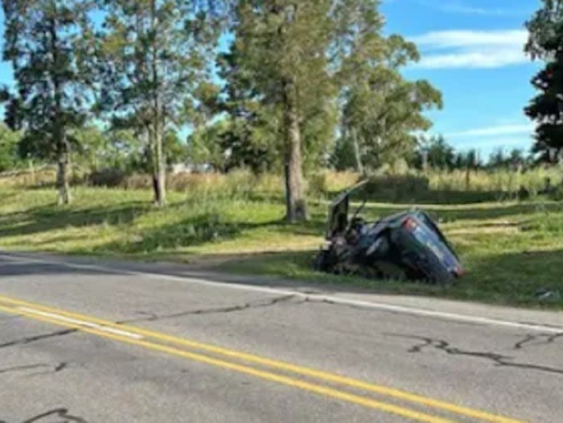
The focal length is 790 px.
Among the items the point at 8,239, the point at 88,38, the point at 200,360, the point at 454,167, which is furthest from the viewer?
the point at 454,167

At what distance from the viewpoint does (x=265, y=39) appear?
21.0 metres

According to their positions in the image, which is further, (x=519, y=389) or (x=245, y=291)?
(x=245, y=291)

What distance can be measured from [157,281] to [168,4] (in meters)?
18.2

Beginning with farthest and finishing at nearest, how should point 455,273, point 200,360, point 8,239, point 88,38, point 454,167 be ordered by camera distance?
point 454,167 > point 88,38 > point 8,239 > point 455,273 > point 200,360

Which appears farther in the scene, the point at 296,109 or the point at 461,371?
the point at 296,109

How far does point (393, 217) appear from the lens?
14001 mm

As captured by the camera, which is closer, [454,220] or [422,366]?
[422,366]

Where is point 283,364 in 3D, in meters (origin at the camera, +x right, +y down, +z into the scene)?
(0.02, 1.40, 7.22)

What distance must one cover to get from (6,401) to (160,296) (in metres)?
5.44

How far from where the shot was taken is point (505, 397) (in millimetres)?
6042

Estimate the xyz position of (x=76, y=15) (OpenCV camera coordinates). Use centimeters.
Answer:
(-894, -856, 3466)

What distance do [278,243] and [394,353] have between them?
502 inches

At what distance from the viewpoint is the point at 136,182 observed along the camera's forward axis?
44158mm

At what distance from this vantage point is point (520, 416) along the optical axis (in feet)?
18.2

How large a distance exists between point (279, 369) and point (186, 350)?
1279 millimetres

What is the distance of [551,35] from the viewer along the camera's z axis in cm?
3837

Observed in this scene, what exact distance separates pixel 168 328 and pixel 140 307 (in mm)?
1756

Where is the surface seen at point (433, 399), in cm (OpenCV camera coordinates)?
(115, 143, 601)

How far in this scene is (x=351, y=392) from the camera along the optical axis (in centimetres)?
627

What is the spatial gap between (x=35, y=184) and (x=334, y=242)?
3870 cm

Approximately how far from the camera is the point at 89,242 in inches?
984

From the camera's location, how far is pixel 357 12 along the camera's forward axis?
21.8m
